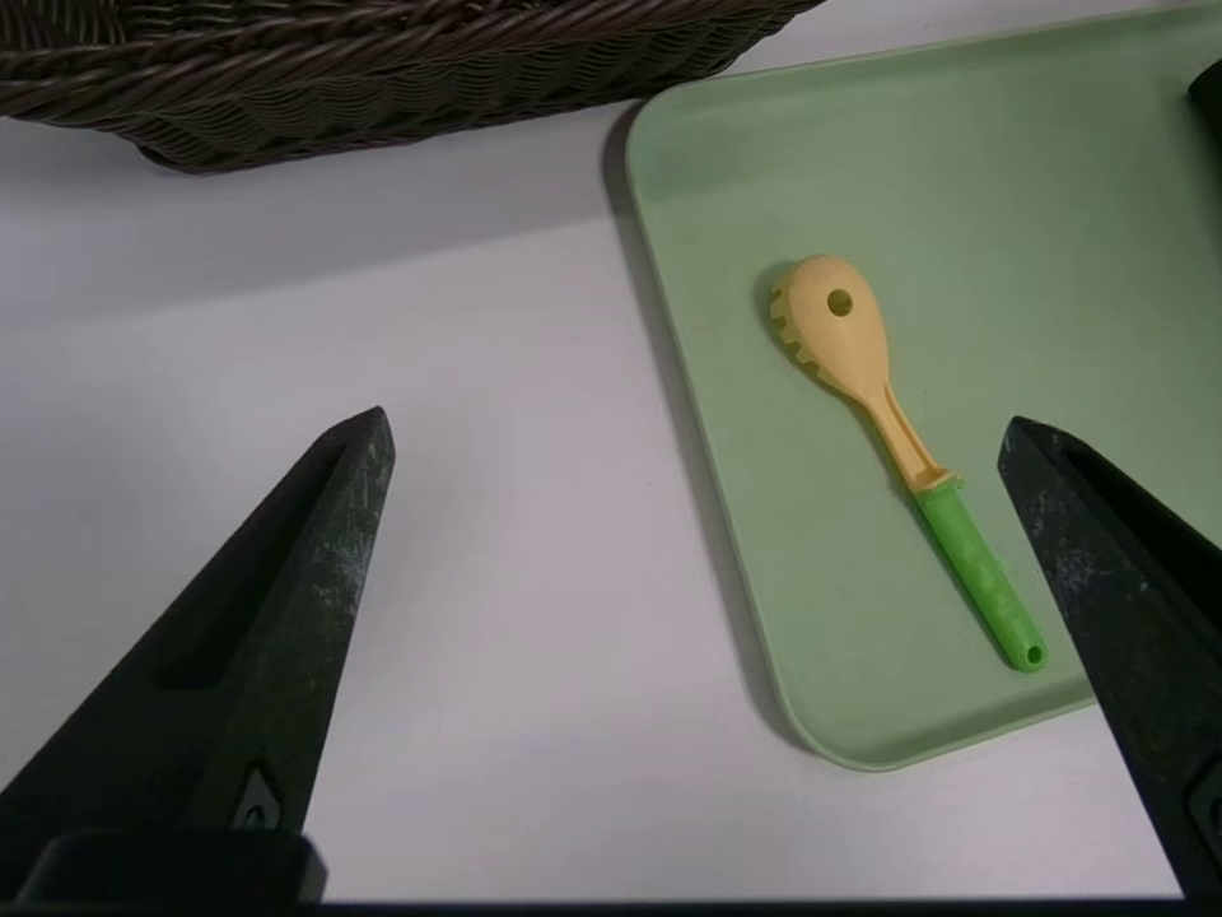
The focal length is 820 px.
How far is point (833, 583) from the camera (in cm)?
30.0
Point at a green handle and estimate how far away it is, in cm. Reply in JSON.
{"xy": [951, 524], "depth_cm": 30.0}
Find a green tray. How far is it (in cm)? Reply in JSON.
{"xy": [990, 163], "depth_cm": 34.5}
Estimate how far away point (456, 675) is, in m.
0.28
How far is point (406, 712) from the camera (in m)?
0.28
